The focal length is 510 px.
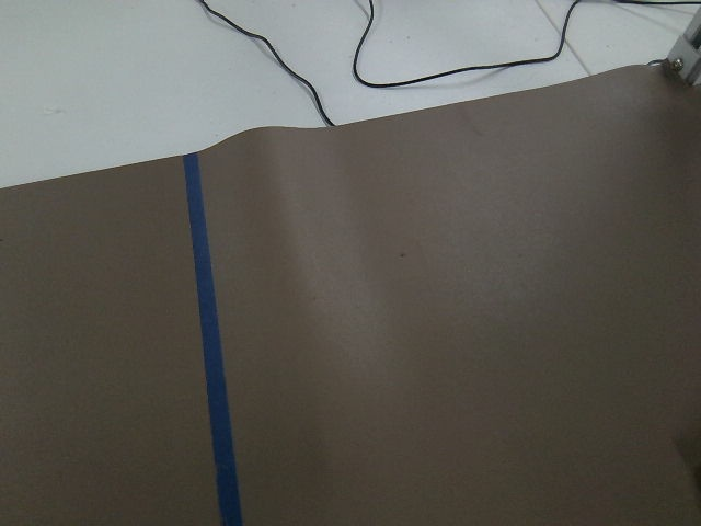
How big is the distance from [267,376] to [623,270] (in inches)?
8.55

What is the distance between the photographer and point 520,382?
27.0cm

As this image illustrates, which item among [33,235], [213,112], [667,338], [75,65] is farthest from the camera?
[75,65]

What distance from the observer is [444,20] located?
1.974 ft

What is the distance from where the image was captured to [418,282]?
0.993 ft

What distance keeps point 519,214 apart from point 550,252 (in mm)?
32

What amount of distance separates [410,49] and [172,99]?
267 mm

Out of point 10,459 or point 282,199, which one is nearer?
point 10,459

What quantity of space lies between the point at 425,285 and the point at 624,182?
0.158 m

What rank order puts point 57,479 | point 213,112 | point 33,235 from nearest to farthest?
1. point 57,479
2. point 33,235
3. point 213,112

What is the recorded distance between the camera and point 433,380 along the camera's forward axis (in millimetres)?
271

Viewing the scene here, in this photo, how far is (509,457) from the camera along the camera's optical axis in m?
0.250

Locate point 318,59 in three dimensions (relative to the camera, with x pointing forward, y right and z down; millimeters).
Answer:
(568, -37, -230)

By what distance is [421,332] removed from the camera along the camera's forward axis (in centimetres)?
28.6

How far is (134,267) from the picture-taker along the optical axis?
12.20 inches

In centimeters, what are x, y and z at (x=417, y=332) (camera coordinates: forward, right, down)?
(28.6, 3.8, 3.7)

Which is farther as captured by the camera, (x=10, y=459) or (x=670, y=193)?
(x=670, y=193)

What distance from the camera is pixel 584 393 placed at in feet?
0.874

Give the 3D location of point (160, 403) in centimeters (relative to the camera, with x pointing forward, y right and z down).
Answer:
(26.8, -10.0, 7.2)

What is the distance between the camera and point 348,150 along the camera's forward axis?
356 millimetres

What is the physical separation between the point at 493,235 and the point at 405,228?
0.055 metres

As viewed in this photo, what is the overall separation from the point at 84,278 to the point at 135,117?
0.905ft

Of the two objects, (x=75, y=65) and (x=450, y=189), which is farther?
(x=75, y=65)
